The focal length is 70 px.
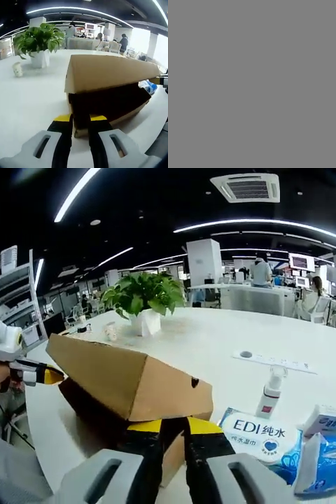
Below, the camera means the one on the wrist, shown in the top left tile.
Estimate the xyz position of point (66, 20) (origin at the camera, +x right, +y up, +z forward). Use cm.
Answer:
(-133.4, 523.3, 426.5)

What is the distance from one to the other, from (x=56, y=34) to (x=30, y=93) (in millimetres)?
409

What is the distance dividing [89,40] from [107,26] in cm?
587.1

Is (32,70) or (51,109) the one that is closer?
(51,109)

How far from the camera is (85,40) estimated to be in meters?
0.993

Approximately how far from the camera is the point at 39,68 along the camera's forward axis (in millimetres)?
440

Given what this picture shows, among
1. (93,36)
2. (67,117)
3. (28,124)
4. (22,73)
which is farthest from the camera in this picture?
(93,36)

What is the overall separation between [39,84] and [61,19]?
21.822 ft

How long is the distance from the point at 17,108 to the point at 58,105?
0.174 meters

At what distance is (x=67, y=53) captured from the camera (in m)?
0.764

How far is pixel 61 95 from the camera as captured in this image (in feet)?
0.940

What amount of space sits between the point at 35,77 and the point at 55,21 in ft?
21.659

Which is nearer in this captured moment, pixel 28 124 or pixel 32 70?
pixel 28 124

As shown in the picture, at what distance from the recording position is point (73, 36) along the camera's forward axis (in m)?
2.300

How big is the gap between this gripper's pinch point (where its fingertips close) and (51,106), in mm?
154

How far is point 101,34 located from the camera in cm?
211.5

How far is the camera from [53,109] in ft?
0.742

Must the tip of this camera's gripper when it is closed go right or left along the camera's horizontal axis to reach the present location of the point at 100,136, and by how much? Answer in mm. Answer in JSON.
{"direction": "right", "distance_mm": 28}

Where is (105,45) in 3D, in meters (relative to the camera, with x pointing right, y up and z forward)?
(0.977, 1.644, 2.816)

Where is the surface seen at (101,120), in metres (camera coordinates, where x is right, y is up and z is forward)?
(0.022, -0.046, 0.084)

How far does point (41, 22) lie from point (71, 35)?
3.345 m

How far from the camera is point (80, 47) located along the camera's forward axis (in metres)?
1.067

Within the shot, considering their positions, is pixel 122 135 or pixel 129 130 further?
pixel 129 130

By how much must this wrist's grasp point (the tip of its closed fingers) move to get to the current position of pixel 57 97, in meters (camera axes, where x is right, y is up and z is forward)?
(-0.092, -0.007, 0.147)

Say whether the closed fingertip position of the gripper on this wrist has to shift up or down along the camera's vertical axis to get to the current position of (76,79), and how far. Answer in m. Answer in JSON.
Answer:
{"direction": "up", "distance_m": 0.051}

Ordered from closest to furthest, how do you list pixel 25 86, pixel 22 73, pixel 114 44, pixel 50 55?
pixel 25 86
pixel 22 73
pixel 50 55
pixel 114 44

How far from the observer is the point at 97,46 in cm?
235.4
